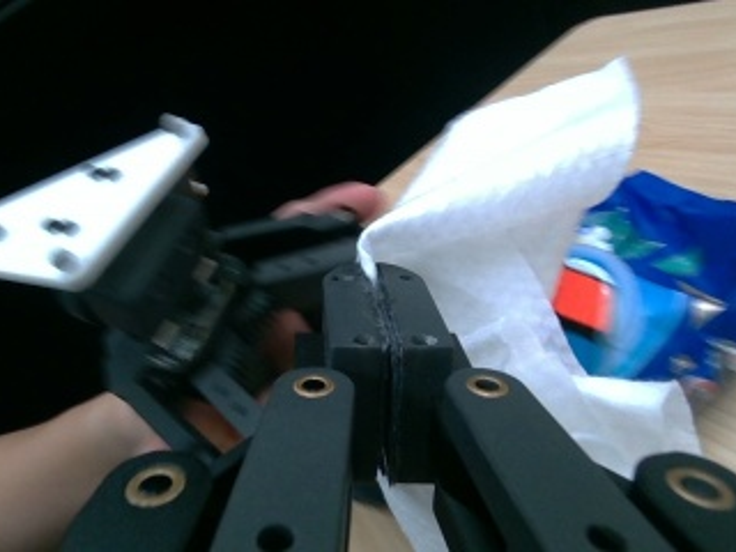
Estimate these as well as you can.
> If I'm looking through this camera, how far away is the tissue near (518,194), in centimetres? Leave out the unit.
10.4
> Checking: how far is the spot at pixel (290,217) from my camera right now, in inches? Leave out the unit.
7.5
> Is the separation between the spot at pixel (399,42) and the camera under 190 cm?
yep
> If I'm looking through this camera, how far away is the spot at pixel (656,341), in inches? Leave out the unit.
9.1
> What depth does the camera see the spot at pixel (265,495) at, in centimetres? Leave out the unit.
4.9
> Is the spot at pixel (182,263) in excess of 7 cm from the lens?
yep
